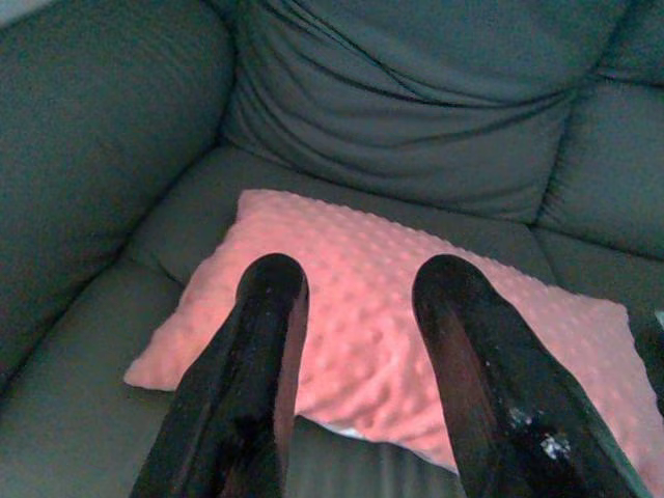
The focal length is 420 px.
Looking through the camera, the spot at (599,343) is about 358 mm away.
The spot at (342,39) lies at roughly 517 mm from the camera.
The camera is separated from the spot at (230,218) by 481 mm.
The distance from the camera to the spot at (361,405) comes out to 294 mm.
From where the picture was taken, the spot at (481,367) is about 67 mm away.
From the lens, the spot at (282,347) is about 67 mm away.
